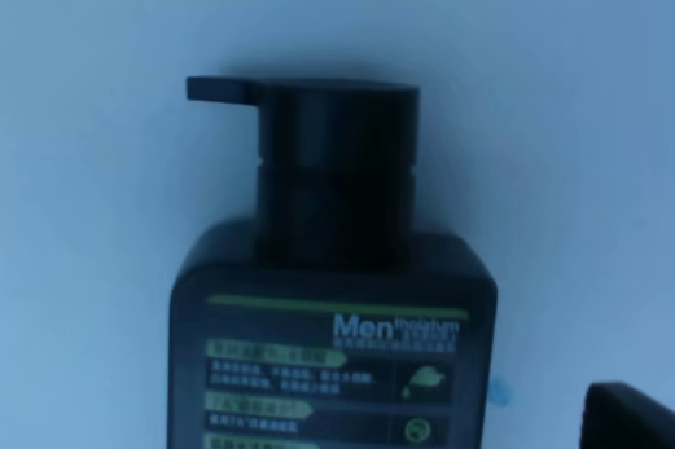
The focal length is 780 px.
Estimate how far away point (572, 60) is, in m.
0.174
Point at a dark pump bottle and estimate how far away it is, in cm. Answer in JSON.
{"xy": [333, 328], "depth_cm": 14.9}
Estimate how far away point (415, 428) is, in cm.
15.4
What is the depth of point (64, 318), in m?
0.192
